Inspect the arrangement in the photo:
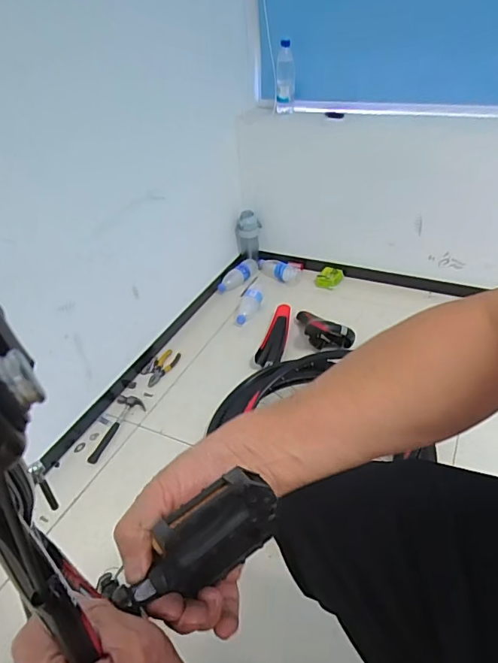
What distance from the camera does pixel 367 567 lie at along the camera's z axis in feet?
1.562

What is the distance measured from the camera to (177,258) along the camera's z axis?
5.435 ft

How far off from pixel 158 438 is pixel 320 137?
1.127 meters

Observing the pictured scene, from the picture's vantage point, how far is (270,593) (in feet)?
2.804

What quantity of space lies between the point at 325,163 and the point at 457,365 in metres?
1.489

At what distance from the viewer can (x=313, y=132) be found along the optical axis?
1605 millimetres

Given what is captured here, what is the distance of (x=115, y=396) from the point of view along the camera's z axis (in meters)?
1.388

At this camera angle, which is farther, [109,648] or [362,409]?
[362,409]

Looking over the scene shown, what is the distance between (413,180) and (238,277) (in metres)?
0.700

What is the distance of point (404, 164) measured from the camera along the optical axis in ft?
5.186

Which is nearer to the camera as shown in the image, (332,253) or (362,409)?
(362,409)

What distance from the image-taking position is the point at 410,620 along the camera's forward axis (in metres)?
0.452

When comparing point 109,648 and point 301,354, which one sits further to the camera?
point 301,354

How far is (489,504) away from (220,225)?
4.686ft

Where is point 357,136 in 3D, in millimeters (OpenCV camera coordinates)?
(366, -658, 1587)

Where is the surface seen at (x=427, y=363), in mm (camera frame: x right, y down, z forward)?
(131, 23, 346)

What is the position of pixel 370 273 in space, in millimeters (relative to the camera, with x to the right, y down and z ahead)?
(461, -218, 1785)

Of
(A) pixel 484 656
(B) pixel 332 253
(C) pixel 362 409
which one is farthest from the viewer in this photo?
(B) pixel 332 253

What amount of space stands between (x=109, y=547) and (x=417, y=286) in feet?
4.296

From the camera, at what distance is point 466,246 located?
158.6 centimetres

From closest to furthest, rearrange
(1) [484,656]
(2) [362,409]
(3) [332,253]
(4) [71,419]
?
(2) [362,409]
(1) [484,656]
(4) [71,419]
(3) [332,253]

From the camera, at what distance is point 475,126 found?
1355mm

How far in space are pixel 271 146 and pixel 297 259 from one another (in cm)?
45.8
